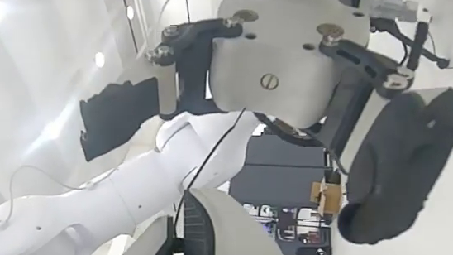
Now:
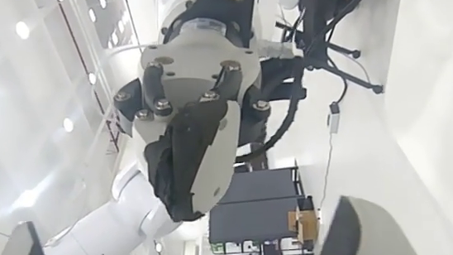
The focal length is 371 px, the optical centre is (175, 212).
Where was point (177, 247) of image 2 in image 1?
hidden
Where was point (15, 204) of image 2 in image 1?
[41, 136]
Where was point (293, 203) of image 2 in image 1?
[320, 174]
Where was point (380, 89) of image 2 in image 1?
[446, 63]
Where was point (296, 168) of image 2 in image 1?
hidden
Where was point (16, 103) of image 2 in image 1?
[50, 29]
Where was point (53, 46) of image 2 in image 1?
out of view
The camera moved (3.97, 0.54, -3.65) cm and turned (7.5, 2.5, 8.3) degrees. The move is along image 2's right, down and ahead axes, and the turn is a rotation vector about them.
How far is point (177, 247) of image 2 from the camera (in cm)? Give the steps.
Match in image 1: hidden, so can't triangulate
Depth ≈ 635.0 cm
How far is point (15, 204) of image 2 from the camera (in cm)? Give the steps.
Match in image 1: (41, 136)
Lens distortion: small
With the camera's turn undone = (41, 136) rotated by (-7.5, -2.5, -8.3) degrees = (18, 206)
Parallax in x = 18 - 15 = 3 px, too small to triangulate
Depth ≈ 512.6 cm
